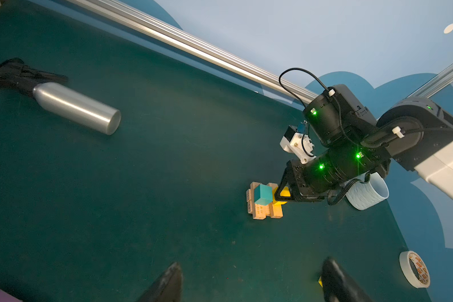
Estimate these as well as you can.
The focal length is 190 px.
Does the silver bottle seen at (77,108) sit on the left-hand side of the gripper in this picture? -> Yes.
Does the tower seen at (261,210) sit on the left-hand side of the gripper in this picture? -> No.
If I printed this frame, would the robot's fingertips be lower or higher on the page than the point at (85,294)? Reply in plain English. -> The robot's fingertips are higher in the frame.
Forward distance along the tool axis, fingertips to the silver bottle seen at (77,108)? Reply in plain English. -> Moving straight along its axis, the tool tip reaches the level of the silver bottle seen at (77,108) after 252 mm.
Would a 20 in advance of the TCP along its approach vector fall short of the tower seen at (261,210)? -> No.
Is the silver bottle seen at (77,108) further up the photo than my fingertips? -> Yes.
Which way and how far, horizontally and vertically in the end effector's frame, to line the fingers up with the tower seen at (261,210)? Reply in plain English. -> The sideways and vertical offset from the gripper's axis to the tower seen at (261,210) is 25 mm to the right and 187 mm down.
